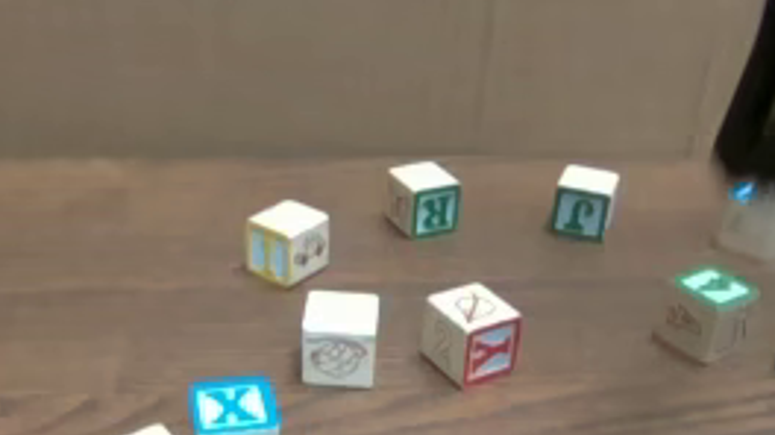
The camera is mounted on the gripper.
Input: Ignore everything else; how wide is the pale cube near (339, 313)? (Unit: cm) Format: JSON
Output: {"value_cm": 3.0}
